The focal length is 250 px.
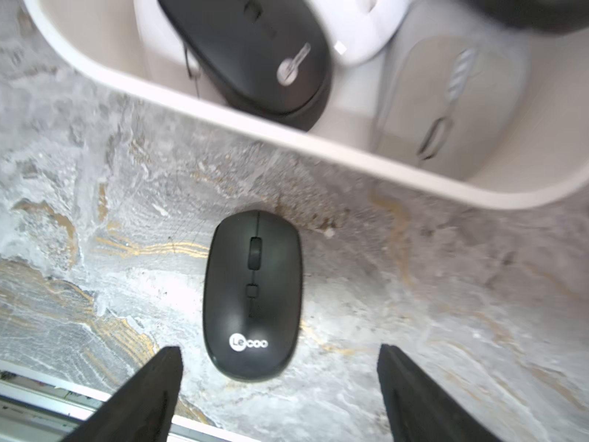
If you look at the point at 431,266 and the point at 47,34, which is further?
the point at 431,266

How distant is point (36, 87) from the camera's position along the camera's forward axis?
0.15m

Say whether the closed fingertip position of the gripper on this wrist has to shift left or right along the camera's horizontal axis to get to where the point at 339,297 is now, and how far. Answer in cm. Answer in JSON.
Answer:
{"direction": "right", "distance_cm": 3.5}

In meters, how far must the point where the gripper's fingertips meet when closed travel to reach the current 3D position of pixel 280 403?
0.10

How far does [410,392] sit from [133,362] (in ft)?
0.57

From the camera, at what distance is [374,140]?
0.15 m

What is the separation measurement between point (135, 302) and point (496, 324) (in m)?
0.25

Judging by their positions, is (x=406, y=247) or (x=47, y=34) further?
(x=406, y=247)

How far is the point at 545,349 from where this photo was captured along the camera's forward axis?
0.589 ft

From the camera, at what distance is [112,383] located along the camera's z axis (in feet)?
0.54

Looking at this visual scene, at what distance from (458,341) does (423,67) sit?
0.537 feet

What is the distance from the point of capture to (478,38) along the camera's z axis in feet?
0.40

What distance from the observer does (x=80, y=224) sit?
6.26 inches

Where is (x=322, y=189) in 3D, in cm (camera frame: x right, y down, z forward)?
(1.8, -2.0, 16.5)

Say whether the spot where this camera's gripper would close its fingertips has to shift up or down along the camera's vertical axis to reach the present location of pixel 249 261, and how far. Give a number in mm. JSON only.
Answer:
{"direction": "up", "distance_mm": 28}

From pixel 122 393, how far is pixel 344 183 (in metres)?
0.14

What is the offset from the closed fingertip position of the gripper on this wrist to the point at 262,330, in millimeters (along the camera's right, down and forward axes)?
(-14, 7, 42)

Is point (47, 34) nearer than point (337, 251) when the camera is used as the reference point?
Yes

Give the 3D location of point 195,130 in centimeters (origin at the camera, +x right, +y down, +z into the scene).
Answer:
(-6.6, -5.5, 15.9)

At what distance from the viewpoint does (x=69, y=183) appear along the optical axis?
157mm

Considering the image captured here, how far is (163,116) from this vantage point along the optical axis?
0.16 m

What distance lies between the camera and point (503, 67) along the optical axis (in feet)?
0.41

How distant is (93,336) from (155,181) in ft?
0.36

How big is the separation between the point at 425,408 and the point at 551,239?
171 mm

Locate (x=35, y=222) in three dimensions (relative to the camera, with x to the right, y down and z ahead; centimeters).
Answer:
(-17.5, 0.1, 15.7)
